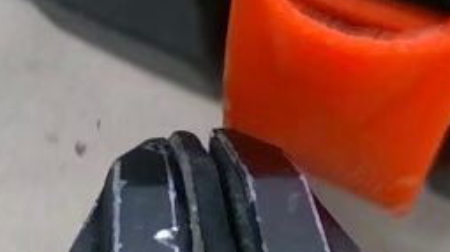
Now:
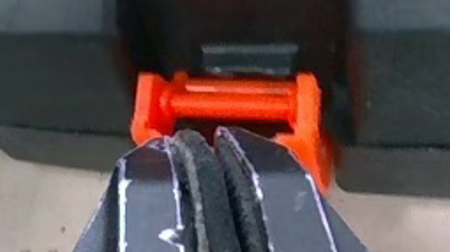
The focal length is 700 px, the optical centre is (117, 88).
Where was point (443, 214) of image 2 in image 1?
out of view
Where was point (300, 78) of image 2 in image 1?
moved
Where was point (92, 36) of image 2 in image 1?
out of view
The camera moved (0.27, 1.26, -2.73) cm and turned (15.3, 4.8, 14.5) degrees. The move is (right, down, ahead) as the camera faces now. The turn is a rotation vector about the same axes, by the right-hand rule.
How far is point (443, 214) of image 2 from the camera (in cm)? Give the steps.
Match in image 1: out of view, so can't triangulate
Depth by eye ≈ 12.9 cm
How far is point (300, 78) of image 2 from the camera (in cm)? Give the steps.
Match in image 1: it moved, so can't triangulate
Depth by eye ≈ 11.4 cm
